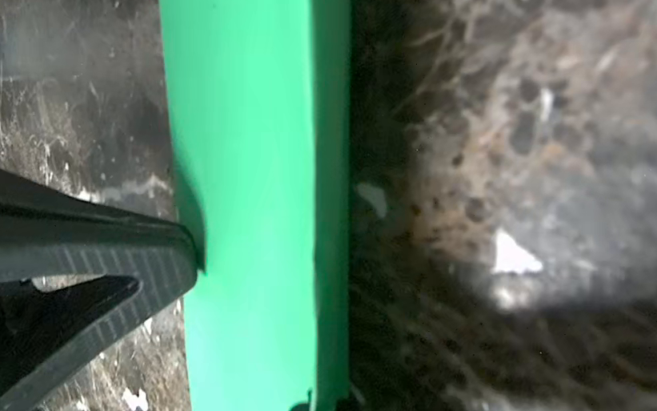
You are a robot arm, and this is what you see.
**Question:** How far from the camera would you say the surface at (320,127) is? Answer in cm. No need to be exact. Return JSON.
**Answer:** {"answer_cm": 9}

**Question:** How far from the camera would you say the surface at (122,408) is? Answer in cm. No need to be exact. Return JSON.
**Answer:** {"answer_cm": 26}

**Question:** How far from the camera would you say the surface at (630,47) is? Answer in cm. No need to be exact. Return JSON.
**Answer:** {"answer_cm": 6}

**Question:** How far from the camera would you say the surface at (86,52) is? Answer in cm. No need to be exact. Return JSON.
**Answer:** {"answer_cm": 21}

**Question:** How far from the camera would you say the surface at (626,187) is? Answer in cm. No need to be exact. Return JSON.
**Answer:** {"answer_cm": 7}

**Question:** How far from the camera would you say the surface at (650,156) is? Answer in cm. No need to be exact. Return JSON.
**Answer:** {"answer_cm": 6}

